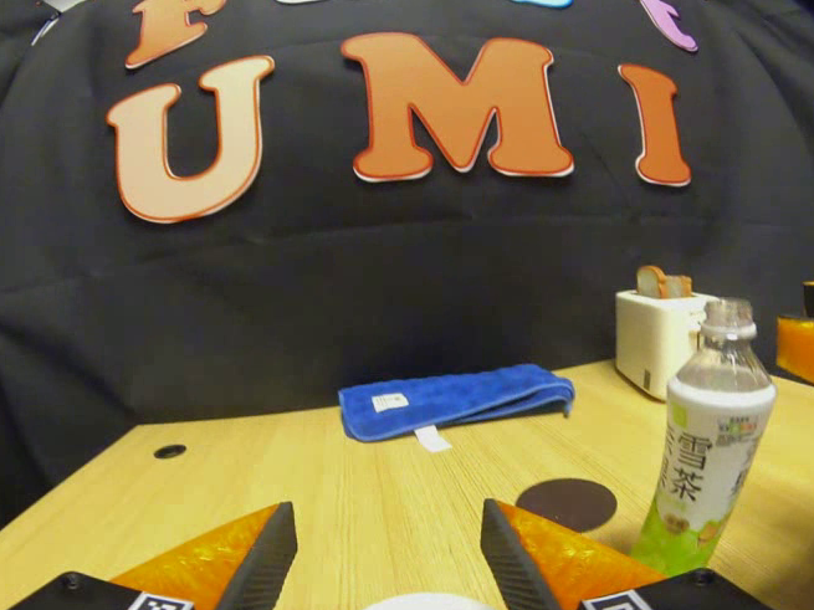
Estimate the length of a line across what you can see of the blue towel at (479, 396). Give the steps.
Physical size ~ 36.1 cm
Endpoints: (342, 416), (572, 384)
Apparent size = sqrt((572 - 342)**2 + (416 - 384)**2) = 232 px
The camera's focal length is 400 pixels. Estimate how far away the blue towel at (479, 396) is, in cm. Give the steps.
Depth = focal length * physical size / apparent size = 400 * 36.1 / 232 = 62.2 cm
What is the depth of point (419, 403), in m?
0.605
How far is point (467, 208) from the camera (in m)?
0.592
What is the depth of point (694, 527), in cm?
14.0
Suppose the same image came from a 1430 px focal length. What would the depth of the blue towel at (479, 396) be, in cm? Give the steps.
Depth = focal length * physical size / apparent size = 1430 * 36.1 / 232 = 222.5 cm
